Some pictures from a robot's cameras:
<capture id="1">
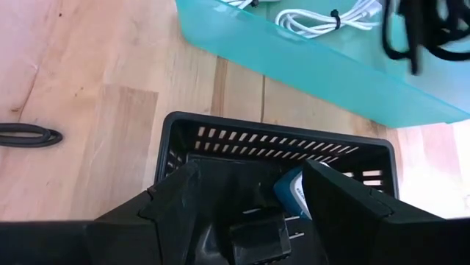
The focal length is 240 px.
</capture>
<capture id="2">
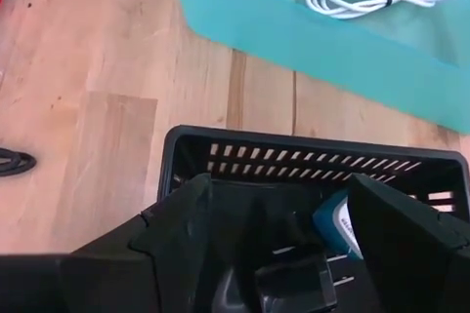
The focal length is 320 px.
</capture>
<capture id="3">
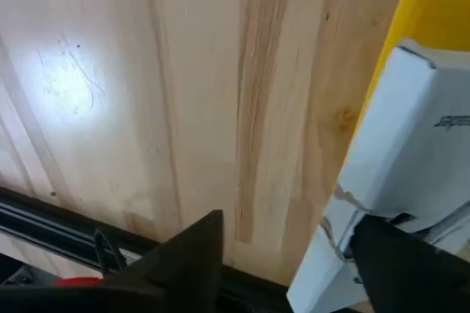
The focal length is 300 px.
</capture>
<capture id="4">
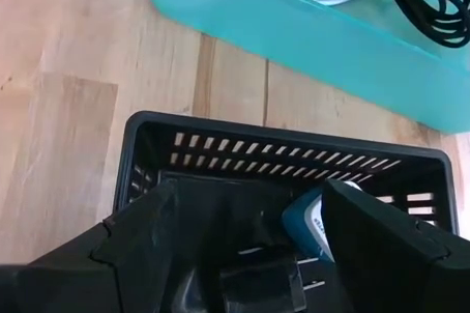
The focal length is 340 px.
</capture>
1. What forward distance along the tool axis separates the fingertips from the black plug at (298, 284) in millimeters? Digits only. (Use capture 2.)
22
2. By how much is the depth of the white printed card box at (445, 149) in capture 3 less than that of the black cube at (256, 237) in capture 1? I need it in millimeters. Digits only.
65
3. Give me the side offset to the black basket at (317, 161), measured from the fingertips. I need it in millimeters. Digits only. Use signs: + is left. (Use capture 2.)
-21
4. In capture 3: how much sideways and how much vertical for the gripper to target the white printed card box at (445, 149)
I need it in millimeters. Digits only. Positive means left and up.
[-42, 32]
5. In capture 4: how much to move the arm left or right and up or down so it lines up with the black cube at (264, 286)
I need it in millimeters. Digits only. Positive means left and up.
[-7, -59]
